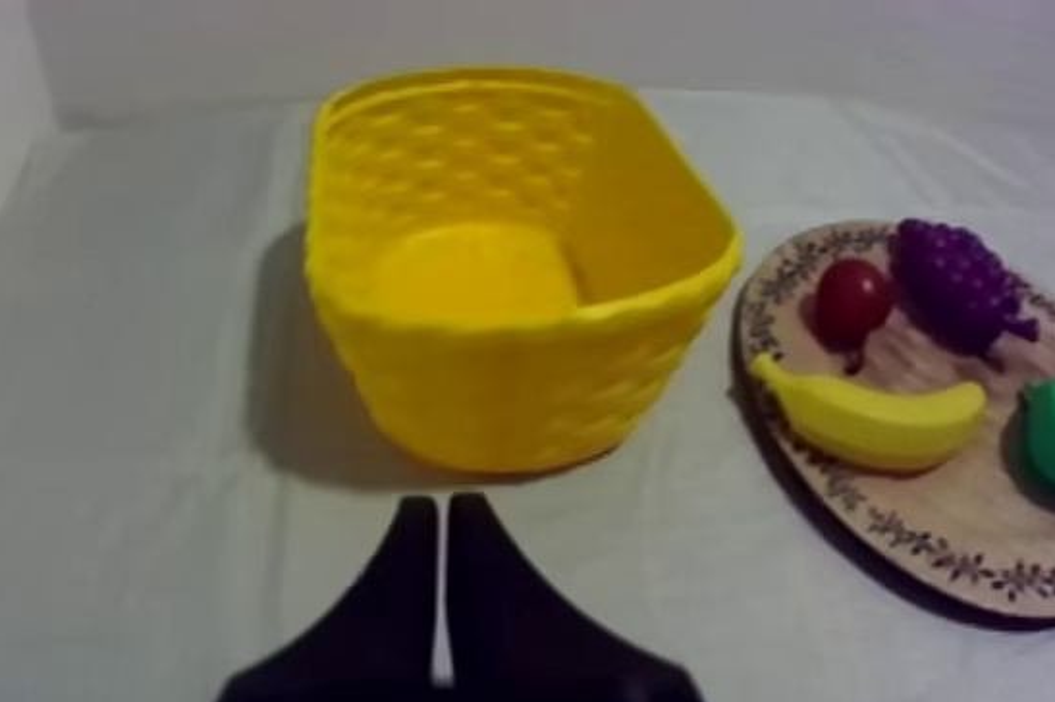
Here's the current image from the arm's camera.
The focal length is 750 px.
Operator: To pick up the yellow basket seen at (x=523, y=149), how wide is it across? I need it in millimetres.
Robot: 176 mm.
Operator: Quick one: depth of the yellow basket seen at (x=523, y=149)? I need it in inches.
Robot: 18 in.
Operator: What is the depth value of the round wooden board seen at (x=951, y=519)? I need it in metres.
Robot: 0.32 m.
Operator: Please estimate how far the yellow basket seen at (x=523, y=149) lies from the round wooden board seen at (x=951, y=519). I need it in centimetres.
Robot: 34 cm.
